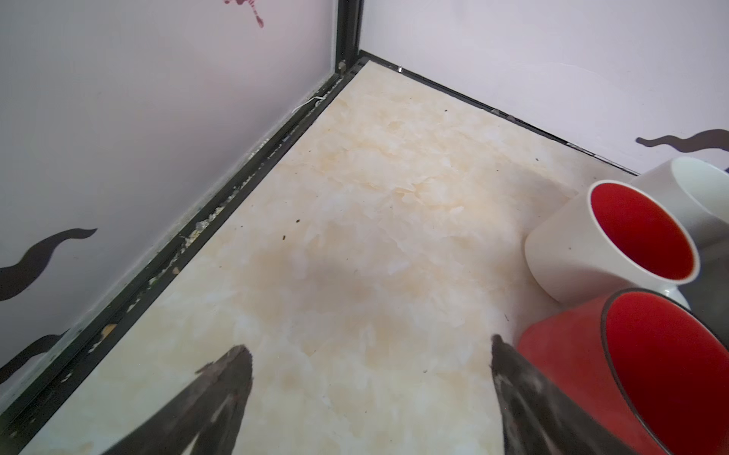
Distance between end-effector fingertips and the red mug at (628, 354)? No need to be exact. Tell me briefly. -> Measured at the fingertips, my distance to the red mug at (628, 354) is 22 cm.
